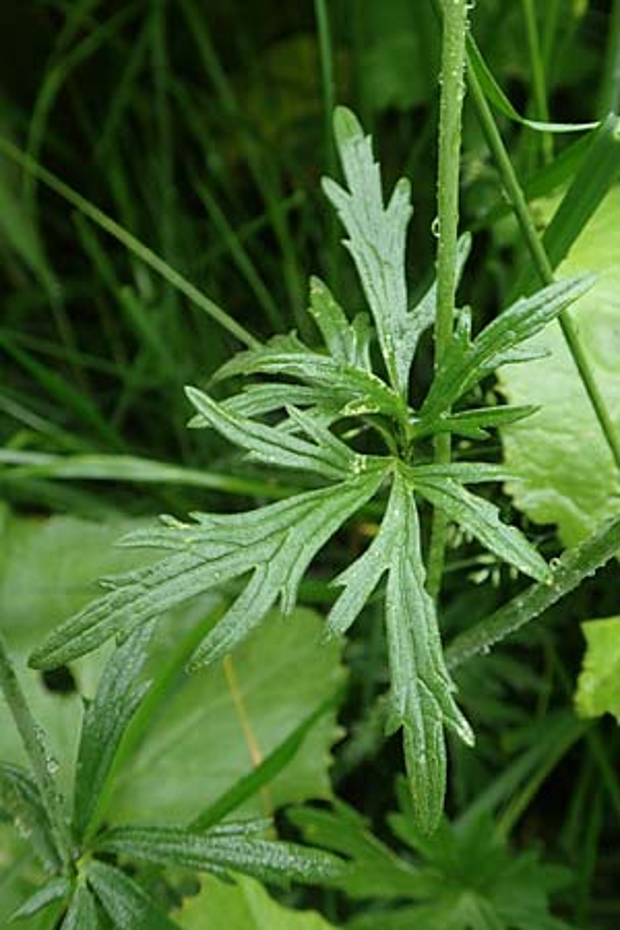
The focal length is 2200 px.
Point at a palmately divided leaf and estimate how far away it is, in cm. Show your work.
Position in the image: (410, 649)
Endpoints: (397, 468), (439, 819)
Size in the image = sqrt((439 - 397)^2 + (819 - 468)^2) = 354 px
Real size ≈ 5.9 cm
Depth = focal length * real size / size in the image = 2200 * 5.9 / 354 = 36.7 cm
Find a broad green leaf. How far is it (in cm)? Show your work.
Position in the image: (218, 565)
Endpoints: (32, 660), (379, 482)
Size in the image = sqrt((379 - 32)^2 + (660 - 482)^2) = 390 px
Real size ≈ 6.6 cm
Depth = focal length * real size / size in the image = 2200 * 6.6 / 390 = 37.2 cm
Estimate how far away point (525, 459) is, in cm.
44.7
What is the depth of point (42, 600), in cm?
53.3
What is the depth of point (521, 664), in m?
0.535
